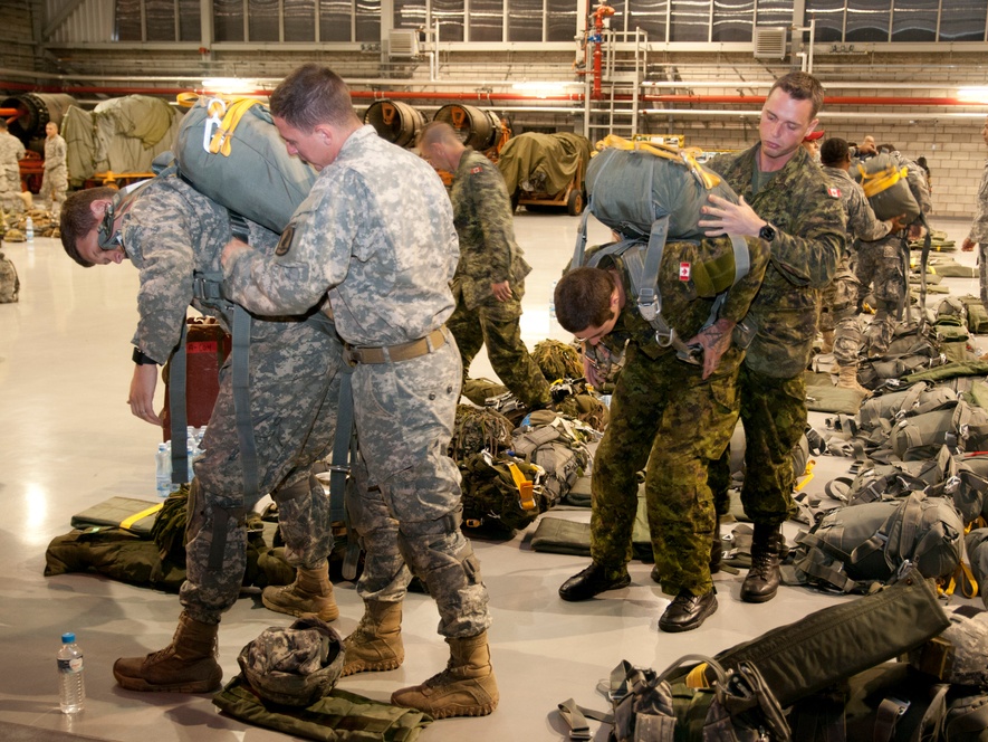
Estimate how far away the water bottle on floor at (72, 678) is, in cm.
319.7
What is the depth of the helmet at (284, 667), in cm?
310.2
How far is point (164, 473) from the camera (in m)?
5.277
